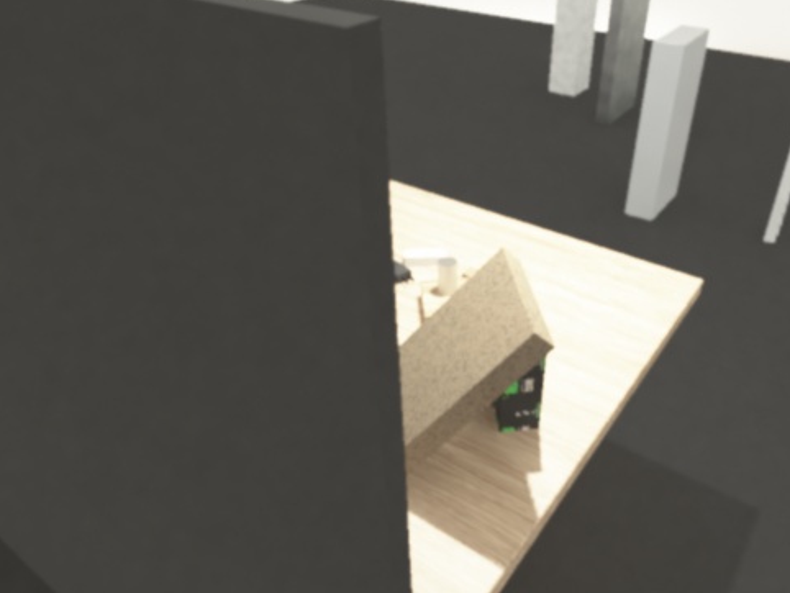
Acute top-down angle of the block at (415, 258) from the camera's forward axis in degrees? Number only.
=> 86
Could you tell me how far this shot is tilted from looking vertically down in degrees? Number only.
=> 55
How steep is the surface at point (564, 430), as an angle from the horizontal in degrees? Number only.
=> 0
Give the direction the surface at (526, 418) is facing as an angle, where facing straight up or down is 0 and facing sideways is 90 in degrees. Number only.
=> 90
